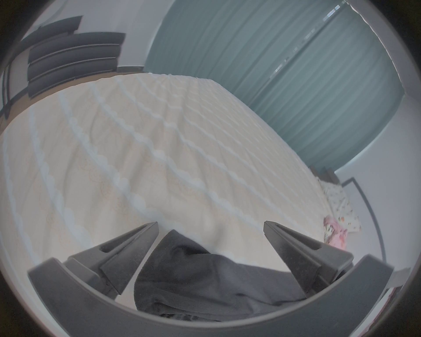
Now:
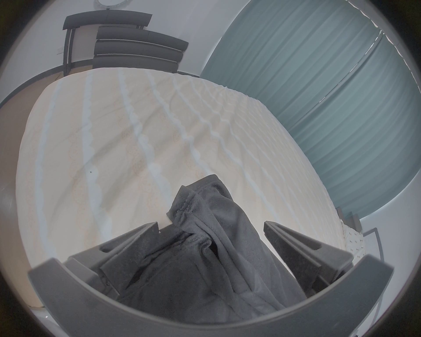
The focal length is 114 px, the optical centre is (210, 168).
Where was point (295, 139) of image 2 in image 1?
[256, 111]
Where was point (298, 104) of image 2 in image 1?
[254, 76]
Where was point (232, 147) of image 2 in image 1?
[187, 163]
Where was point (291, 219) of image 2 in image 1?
[273, 214]
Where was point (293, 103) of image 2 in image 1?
[249, 75]
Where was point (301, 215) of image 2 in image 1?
[281, 202]
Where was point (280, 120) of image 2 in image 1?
[238, 95]
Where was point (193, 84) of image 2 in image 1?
[124, 84]
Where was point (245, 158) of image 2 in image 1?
[207, 171]
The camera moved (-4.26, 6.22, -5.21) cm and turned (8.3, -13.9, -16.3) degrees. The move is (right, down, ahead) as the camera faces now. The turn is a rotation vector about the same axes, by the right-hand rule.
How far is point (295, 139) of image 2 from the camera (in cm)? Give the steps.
Same point in image 1: (256, 111)
Lens distortion: too large to triangulate
Depth ≈ 113.1 cm
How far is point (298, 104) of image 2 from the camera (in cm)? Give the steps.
Same point in image 1: (254, 76)
Lens distortion: too large to triangulate
Depth ≈ 97.3 cm
